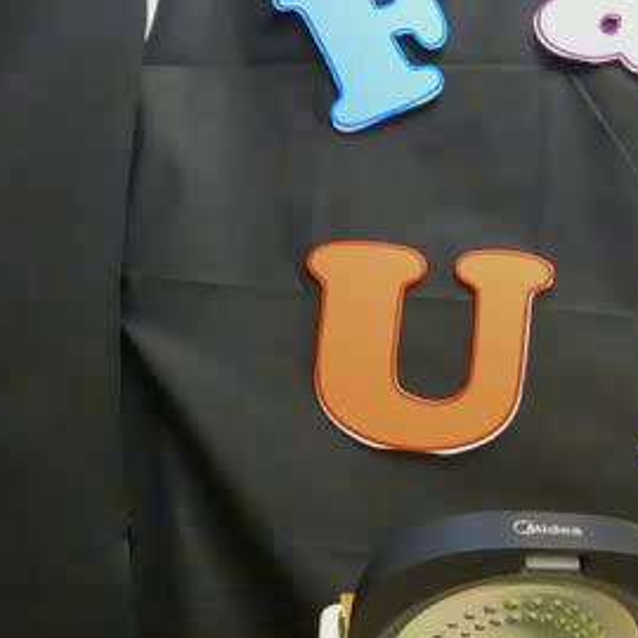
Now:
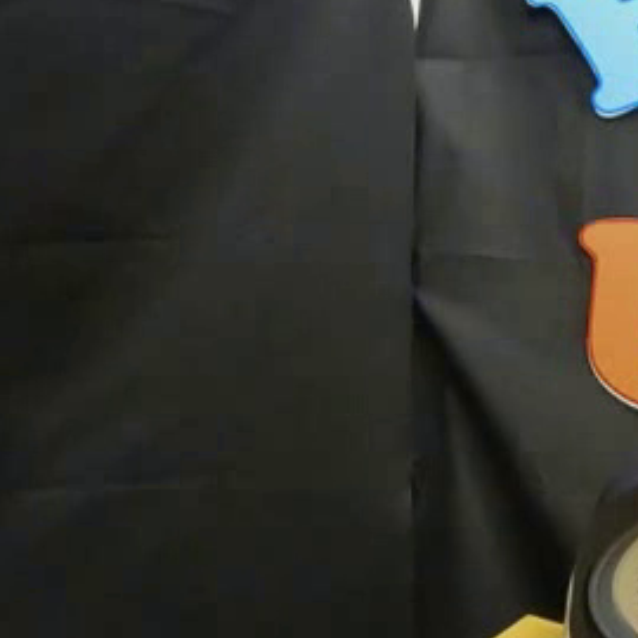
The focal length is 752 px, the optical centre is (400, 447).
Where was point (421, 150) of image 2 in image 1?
[139, 163]
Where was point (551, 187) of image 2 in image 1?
[278, 207]
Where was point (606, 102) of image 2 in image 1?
[346, 116]
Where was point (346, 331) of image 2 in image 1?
[49, 368]
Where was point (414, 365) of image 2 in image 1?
[124, 402]
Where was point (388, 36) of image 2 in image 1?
[117, 38]
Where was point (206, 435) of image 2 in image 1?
out of view
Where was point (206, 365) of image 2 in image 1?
out of view
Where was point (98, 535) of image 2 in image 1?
out of view
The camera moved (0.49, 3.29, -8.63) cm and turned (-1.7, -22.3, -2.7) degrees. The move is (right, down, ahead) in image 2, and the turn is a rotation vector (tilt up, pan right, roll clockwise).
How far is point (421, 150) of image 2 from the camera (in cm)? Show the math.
In image 1: (139, 163)
Lens distortion: too large to triangulate
Depth ≈ 106.5 cm
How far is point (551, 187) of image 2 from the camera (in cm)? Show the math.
In image 1: (278, 207)
Lens distortion: too large to triangulate
Depth ≈ 101.0 cm
